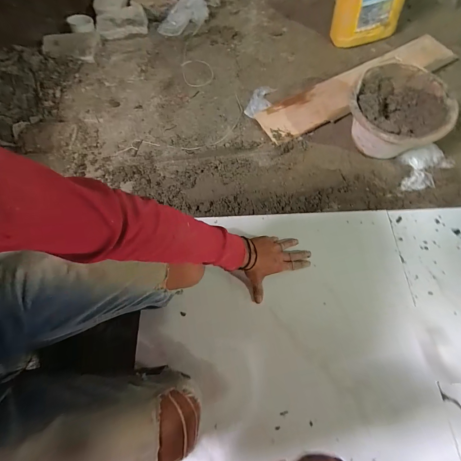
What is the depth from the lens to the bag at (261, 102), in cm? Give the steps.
Edges: (268, 86), (252, 118)
Real span across the view ~ 12.2 cm
Apparent span = sqrt((268 - 252)**2 + (118 - 86)**2) = 36 px
Focal length ~ 260 px
Distance from the camera = focal length * real span / apparent span = 260 * 12.2 / 36 = 88.1 cm
